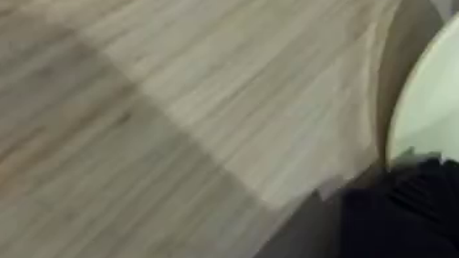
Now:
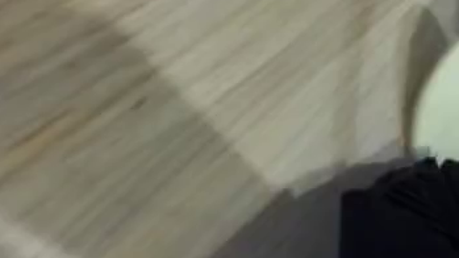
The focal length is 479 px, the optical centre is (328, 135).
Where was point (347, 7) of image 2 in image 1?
[345, 7]
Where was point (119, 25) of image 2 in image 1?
[102, 24]
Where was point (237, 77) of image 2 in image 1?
[233, 85]
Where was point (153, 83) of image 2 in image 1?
[141, 94]
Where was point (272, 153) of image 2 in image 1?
[270, 169]
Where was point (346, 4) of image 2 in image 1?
[344, 4]
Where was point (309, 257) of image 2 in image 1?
out of view
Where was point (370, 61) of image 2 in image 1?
[366, 65]
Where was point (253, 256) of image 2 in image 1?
out of view
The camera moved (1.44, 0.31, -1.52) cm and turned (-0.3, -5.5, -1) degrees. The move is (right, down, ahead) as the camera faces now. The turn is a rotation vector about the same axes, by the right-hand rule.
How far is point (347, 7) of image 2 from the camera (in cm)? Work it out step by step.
Same point in image 1: (345, 7)
Lens distortion: small
With the camera's turn undone = (345, 7) rotated by (0.3, 5.5, 1) degrees = (394, 4)
Disparity in x = 394 - 347 = 47 px
Pixels from centre = 394 - 328 = 66 px
Depth = (focal length · move right - pixels from centre · move ahead) / disparity = (479 · 1.44 - 66 · (-1.52)) / 47 = (689.76 - (-100.32)) / 47 = 790.08 / 47 = 16.8 cm
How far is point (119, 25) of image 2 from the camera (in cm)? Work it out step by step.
Same point in image 1: (102, 24)
Lens distortion: small
With the camera's turn undone = (102, 24) rotated by (0.3, 5.5, 1) degrees = (158, 22)
Disparity in x = 158 - 119 = 39 px
Pixels from centre = 158 - 328 = -170 px
Depth = (focal length · move right - pixels from centre · move ahead) / disparity = (479 · 1.44 - (-170) · (-1.52)) / 39 = (689.76 - 258.4) / 39 = 431.36 / 39 = 11.1 cm
